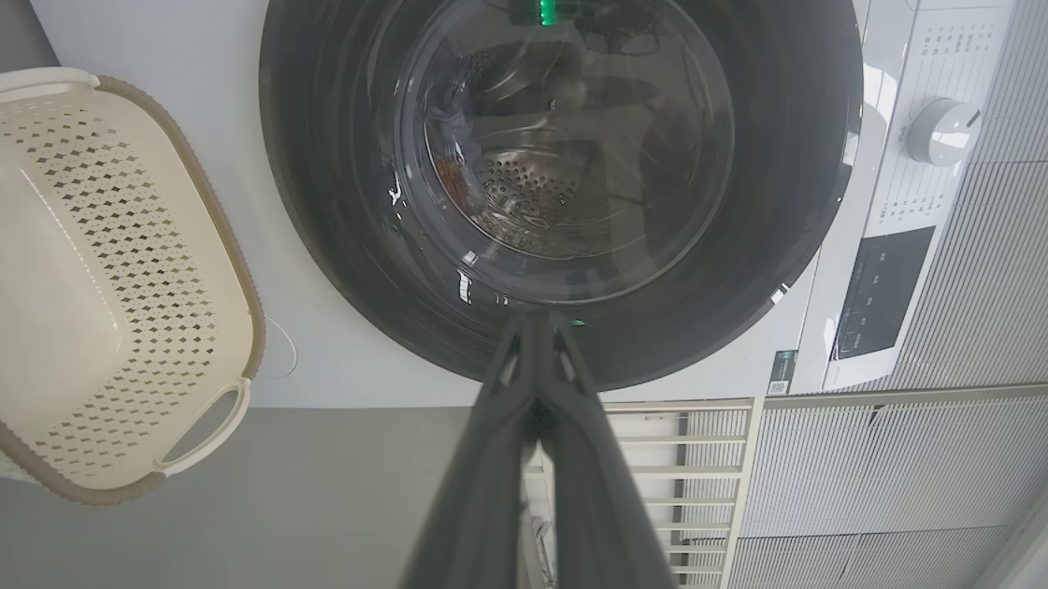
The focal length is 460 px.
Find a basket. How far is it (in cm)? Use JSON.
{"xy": [107, 314], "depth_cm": 41.6}
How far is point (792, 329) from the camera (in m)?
0.453
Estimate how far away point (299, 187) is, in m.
0.366
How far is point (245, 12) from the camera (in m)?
0.342
